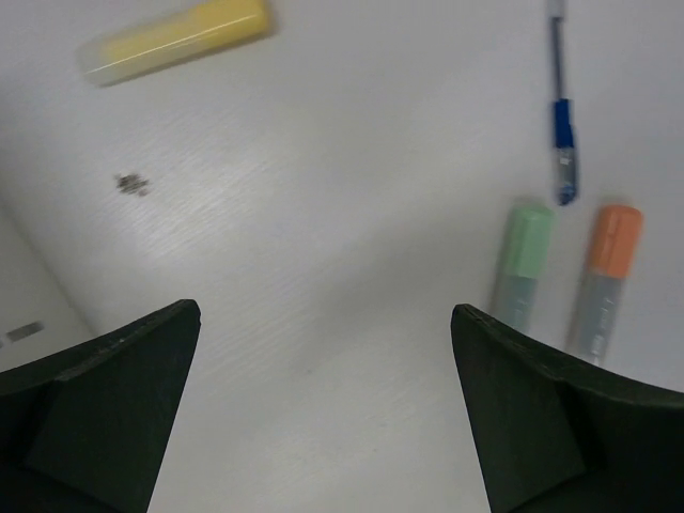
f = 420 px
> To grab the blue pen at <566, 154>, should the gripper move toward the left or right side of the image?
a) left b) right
b
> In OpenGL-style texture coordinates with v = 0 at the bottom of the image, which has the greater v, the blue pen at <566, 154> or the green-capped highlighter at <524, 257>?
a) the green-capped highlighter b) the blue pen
b
